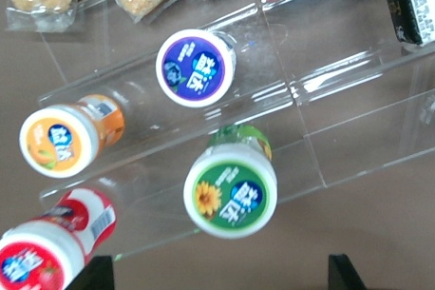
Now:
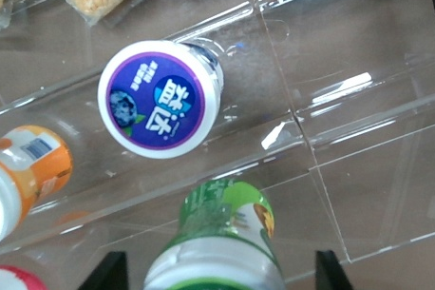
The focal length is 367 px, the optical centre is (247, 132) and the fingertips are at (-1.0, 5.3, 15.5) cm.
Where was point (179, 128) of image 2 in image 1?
[208, 86]
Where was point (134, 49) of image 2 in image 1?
[179, 35]
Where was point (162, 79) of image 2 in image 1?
[198, 54]
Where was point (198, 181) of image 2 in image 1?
[219, 127]
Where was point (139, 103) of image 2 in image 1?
[182, 69]
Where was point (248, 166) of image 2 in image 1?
[253, 117]
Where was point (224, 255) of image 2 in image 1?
[238, 150]
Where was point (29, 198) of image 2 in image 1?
[102, 140]
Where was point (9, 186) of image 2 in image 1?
[92, 128]
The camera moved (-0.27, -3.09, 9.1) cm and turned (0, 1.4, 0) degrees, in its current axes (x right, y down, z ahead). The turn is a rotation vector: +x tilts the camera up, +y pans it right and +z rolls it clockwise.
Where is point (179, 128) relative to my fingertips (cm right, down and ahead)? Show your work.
Match in image 1: (208, 86)
Lens distortion: small
Without the rotation = (208, 86) rotated by (0, -1.4, 0) degrees = (199, 86)
Disparity in y = 86 − 128 = -42 px
Pixels from centre = 86 − 132 = -46 px
Depth = (focal length × move down − pixels from centre × move ahead) / disparity = (367 × (-3.09) − (-46) × 9.1) / (-42) = (-1134.03 − (-418.6)) / (-42) = -715.43 / (-42) = 17.0 cm
Right of the camera = (x − centre x) × depth / focal length = (179 − 247) × 17.0 / 367 = -3.1 cm
Down from the camera = (y − centre y) × depth / focal length = (128 − 132) × 17.0 / 367 = -0.2 cm
From the fingertips = (right, down, depth) − fingertips = (-3.1, -0.2, 17.0) − (-1.0, 5.3, 15.5) = (-2.1, -5.5, 1.5) cm
Between the fingers? no
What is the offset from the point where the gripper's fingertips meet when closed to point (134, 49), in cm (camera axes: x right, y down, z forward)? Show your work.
Match in image 1: (179, 35)
Lens distortion: small
Without the rotation = (179, 35) rotated by (0, -1.4, 0) degrees = (170, 35)
Disparity in x = 170 − 134 = 36 px
Pixels from centre = 170 − 247 = -77 px
Depth = (focal length × move right − pixels from centre × move ahead) / disparity = (367 × (-0.27) − (-77) × 9.1) / 36 = (-99.09 − (-700.7)) / 36 = 601.61 / 36 = 16.7 cm
Right of the camera = (x − centre x) × depth / focal length = (134 − 247) × 16.7 / 367 = -5.1 cm
Down from the camera = (y − centre y) × depth / focal length = (49 − 132) × 16.7 / 367 = -3.8 cm
From the fingertips = (right, down, depth) − fingertips = (-5.1, -3.8, 16.7) − (-1.0, 5.3, 15.5) = (-4.1, -9.1, 1.2) cm
Between the fingers? no
